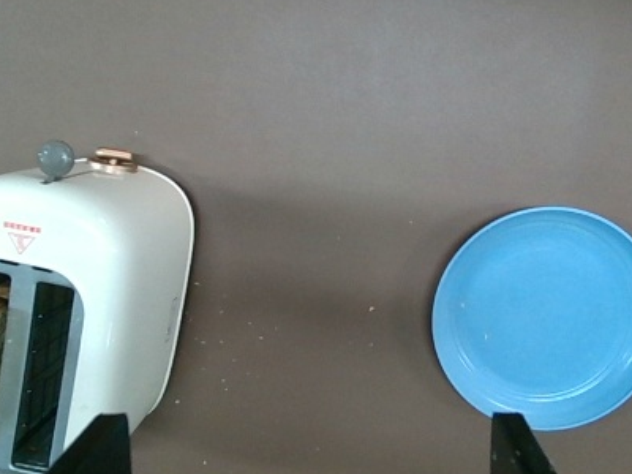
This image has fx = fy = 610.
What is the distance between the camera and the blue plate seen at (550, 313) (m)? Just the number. 0.533
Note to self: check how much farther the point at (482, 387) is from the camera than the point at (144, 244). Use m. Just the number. 0.117
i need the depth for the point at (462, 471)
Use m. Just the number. 0.571
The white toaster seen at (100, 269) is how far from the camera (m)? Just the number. 0.391
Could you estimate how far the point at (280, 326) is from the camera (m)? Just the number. 0.559
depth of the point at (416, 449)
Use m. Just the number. 0.571
